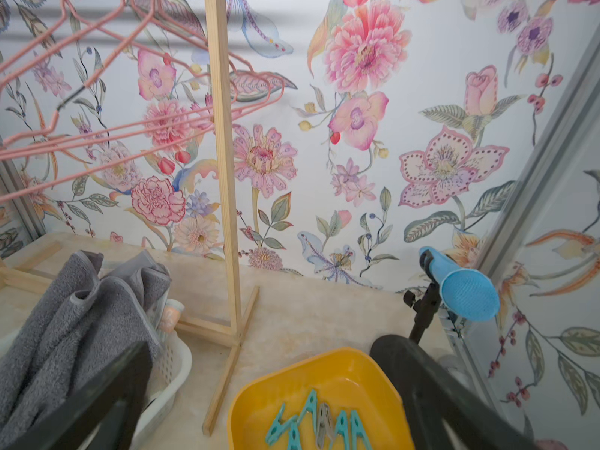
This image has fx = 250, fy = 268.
fingertip-to-yellow tray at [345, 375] displacement: Right by 12.8 cm, down by 34.1 cm, forward by 21.5 cm
the grey towel at [88, 317] left-right offset relative to the gripper: Left by 26.5 cm
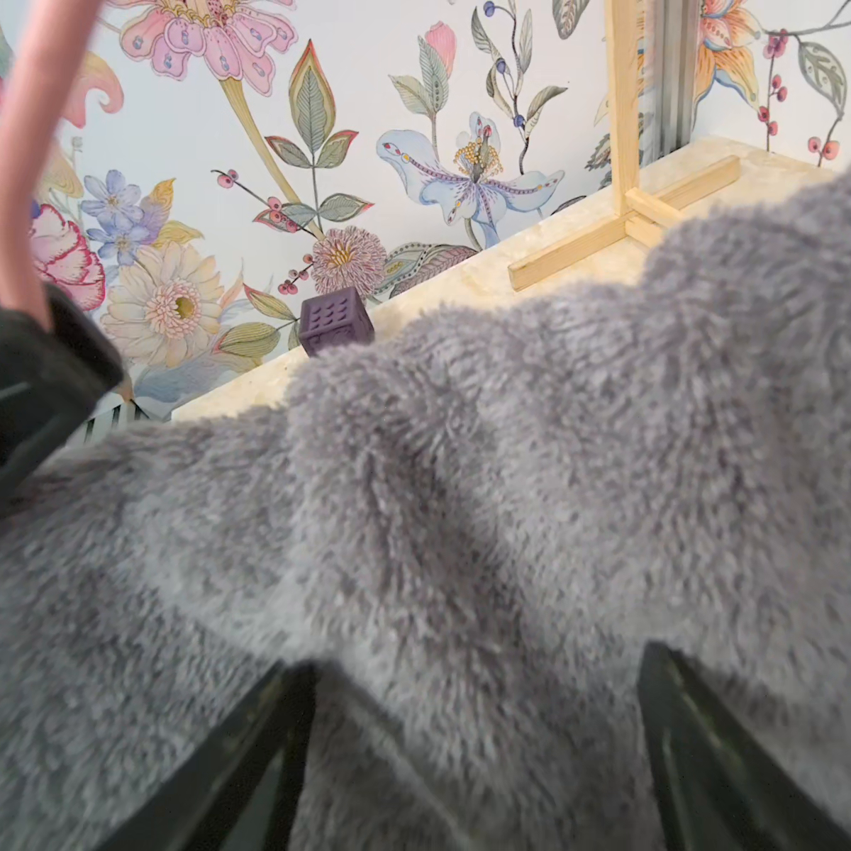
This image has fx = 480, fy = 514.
the purple cube left-right offset relative to the gripper: Left by 13.4 cm
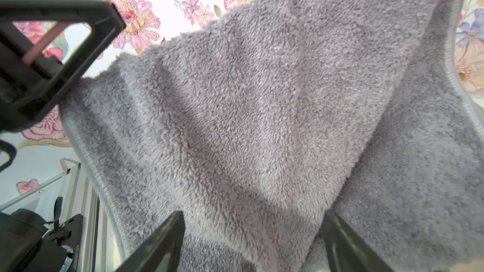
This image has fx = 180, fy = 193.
the grey towel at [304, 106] left-right offset relative to the gripper: Right by 3.6 cm
